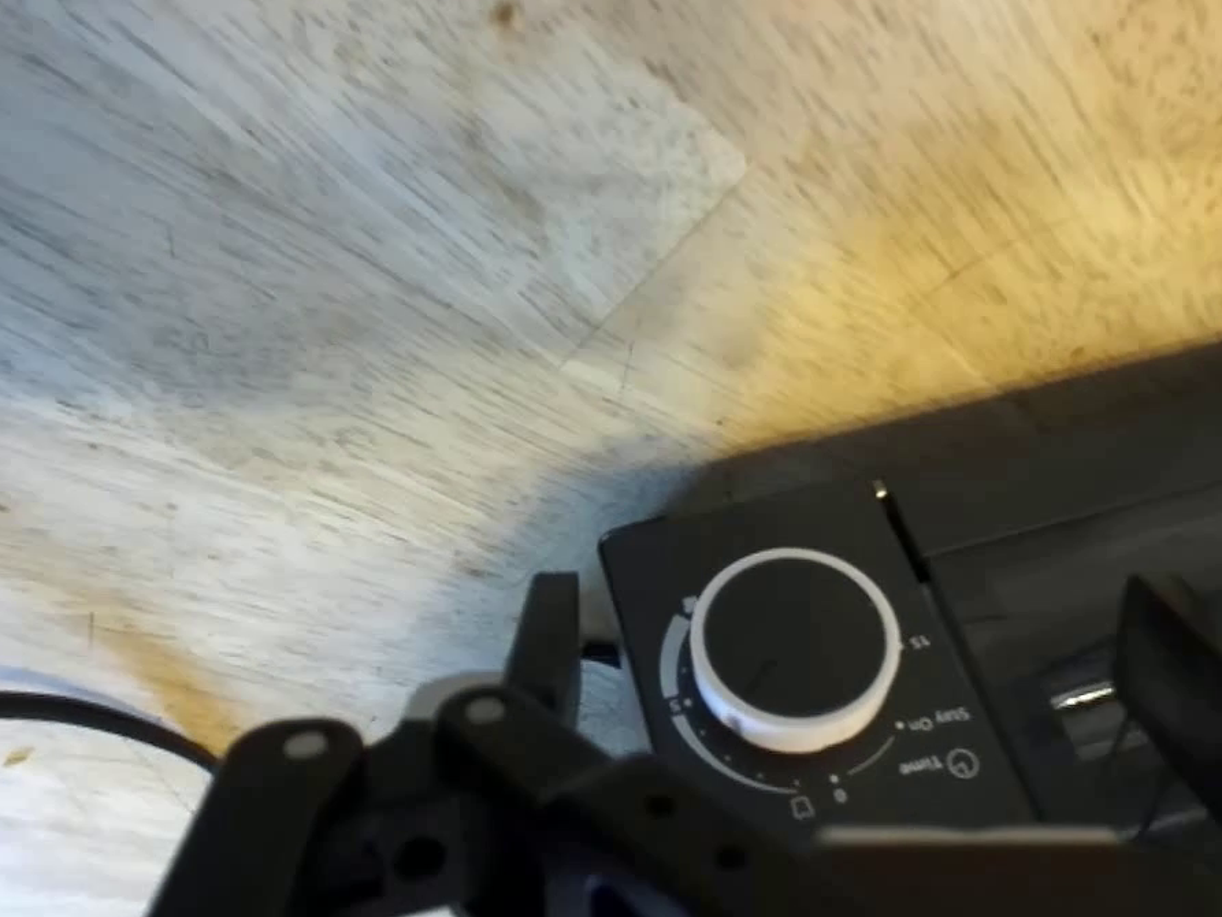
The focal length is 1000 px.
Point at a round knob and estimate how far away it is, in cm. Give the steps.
Pixel: (794, 638)
Endpoints: (690, 650), (899, 650)
Size in pixels = 899 - 690 = 209 px
Physical size ≈ 4.6 cm
Depth = focal length × physical size / size in pixels = 1000 × 4.6 / 209 = 22.0 cm
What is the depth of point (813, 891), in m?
0.078
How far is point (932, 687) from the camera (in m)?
0.226
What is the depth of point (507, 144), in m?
0.200
